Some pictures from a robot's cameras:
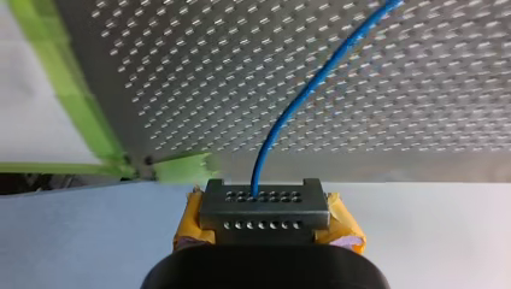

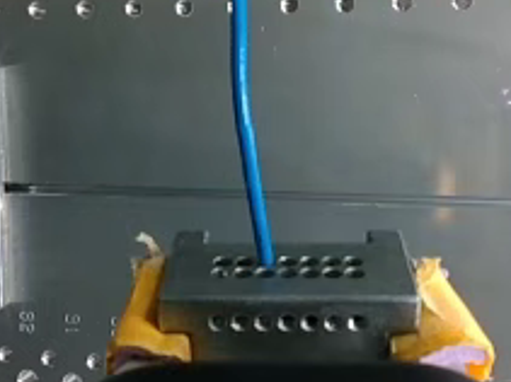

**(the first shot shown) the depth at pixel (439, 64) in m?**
It's 0.338 m away.

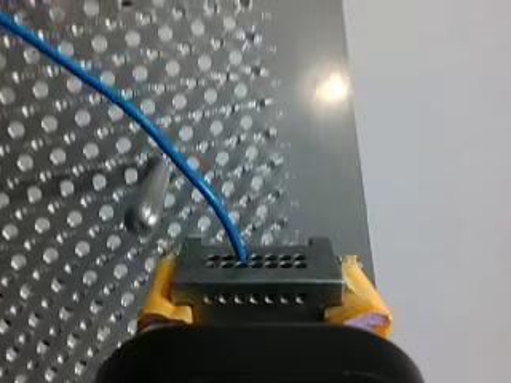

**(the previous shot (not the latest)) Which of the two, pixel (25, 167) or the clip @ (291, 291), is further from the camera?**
Pixel (25, 167) sits farther back.

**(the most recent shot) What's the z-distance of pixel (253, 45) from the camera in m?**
Somewhere near 0.305 m.

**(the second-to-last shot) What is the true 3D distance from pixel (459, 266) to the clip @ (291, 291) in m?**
About 0.160 m apart.

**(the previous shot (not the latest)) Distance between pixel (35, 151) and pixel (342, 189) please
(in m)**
roughly 0.124 m

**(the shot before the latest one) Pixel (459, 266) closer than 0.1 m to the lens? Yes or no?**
No

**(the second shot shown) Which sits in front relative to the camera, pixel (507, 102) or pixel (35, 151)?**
Pixel (507, 102) is closer to the camera.

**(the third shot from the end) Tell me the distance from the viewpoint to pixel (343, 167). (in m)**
The camera is 0.462 m from pixel (343, 167).

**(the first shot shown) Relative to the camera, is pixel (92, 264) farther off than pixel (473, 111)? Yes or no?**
Yes

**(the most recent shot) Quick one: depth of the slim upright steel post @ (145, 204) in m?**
The depth is 0.162 m.

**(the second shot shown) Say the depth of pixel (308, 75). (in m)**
That's 0.263 m.

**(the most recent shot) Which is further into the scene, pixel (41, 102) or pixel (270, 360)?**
Pixel (41, 102), it's more distant.

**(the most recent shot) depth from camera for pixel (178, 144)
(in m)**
Approximately 0.308 m.

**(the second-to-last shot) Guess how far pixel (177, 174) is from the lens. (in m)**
About 0.280 m.

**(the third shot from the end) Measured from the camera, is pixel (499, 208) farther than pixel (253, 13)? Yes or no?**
Yes

